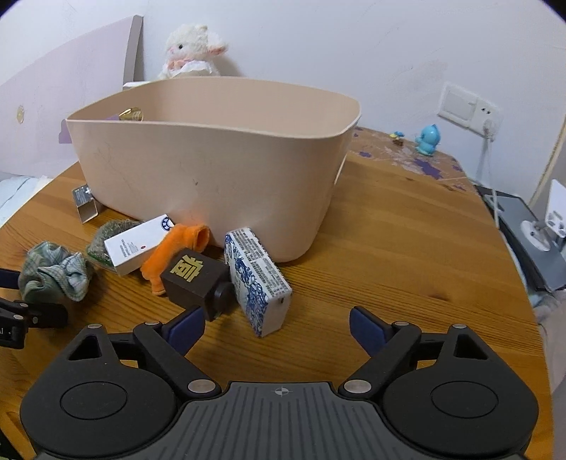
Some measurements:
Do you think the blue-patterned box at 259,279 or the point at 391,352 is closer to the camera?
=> point at 391,352
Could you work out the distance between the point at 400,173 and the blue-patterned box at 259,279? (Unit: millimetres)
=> 334
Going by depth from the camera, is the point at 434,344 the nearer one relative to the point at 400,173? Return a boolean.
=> true
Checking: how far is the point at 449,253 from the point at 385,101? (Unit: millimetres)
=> 406
